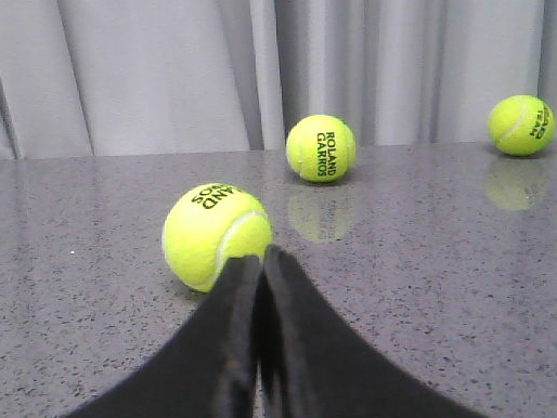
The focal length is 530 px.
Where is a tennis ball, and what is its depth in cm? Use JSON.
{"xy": [217, 223], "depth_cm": 30.7}
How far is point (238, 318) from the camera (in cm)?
8.9
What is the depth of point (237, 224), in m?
0.310
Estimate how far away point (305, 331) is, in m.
0.083
